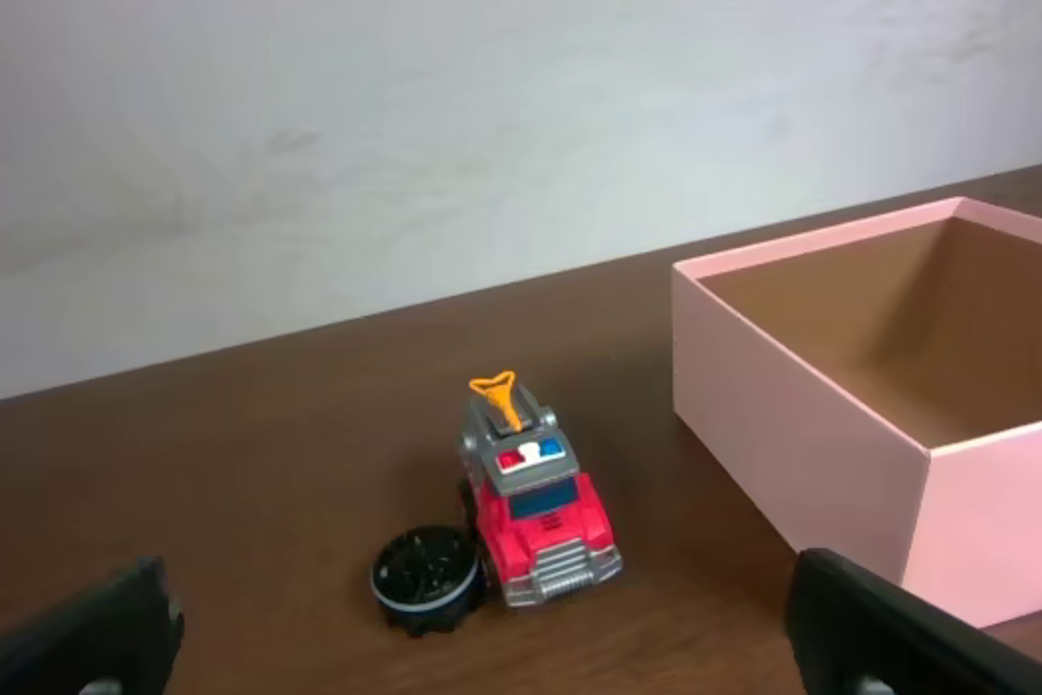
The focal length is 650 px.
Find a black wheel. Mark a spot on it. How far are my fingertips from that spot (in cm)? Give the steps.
Where the fingertips would meet: at (481, 587), depth ~ 9.5 cm
Black wheel: at (427, 568), depth ~ 30.6 cm
Ahead = object depth - fingertip depth = 30.6 - 9.5 = 21.1 cm
Right of the fingertips ~ -2.8 cm
Down from the fingertips ~ 6.6 cm
Distance = sqrt(ahead**2 + right**2 + down**2) = sqrt(21.1**2 + (-2.8)**2 + 6.6**2) = 22.3 cm
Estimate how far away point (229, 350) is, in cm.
60.7
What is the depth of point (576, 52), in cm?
55.9
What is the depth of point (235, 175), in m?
0.551
